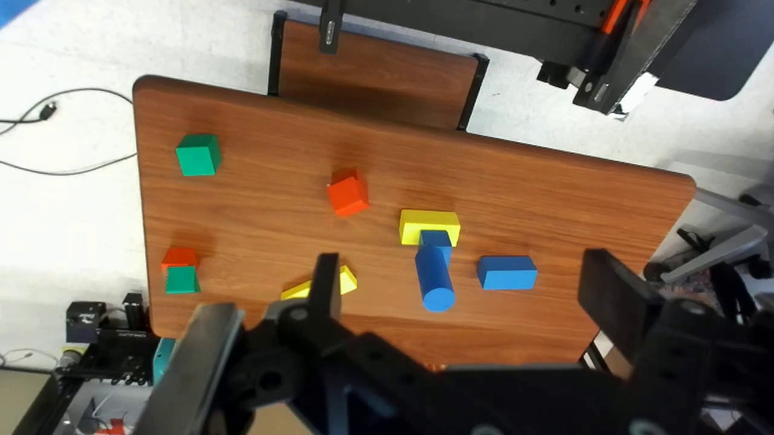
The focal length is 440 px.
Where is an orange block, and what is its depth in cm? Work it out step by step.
Position in the image: (181, 255)
Endpoints: (163, 260), (195, 254)
Size in the image = √((195 − 163)² + (260 − 254)²) = 33 px
Physical size ≈ 3.4 cm
Distance = focal length × physical size / size in the image = 440 × 3.4 / 33 = 45.3 cm
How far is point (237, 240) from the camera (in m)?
0.498
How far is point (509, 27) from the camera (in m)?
0.424
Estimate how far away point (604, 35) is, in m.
0.421
